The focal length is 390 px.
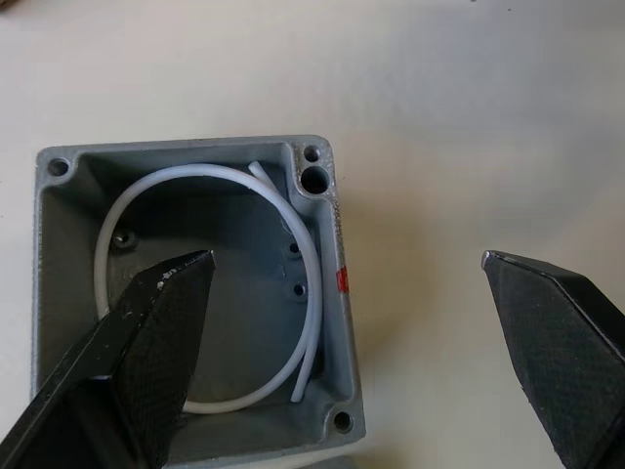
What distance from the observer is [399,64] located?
163 mm

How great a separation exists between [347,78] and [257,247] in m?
0.08

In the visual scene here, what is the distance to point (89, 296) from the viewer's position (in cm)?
10.0

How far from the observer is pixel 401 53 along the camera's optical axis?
0.541 ft

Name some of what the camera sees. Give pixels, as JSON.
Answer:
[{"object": "box", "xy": [246, 311]}]

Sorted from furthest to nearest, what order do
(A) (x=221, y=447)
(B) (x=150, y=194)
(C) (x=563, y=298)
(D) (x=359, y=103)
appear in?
1. (D) (x=359, y=103)
2. (B) (x=150, y=194)
3. (A) (x=221, y=447)
4. (C) (x=563, y=298)

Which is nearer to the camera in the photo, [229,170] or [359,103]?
[229,170]

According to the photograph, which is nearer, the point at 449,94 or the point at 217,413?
the point at 217,413

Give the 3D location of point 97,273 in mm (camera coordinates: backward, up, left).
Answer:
(-102, -11, 57)

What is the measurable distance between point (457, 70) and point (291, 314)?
128 mm

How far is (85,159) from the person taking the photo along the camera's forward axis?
0.312 feet

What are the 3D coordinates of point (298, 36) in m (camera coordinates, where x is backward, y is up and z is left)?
(-0.159, 0.082, 0.006)

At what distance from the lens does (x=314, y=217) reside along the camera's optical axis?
114mm

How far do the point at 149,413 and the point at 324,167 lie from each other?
71 mm

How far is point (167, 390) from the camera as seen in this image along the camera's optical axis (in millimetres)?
69

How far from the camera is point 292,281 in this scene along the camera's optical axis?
12.2cm

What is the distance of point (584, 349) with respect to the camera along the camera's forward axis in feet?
0.21
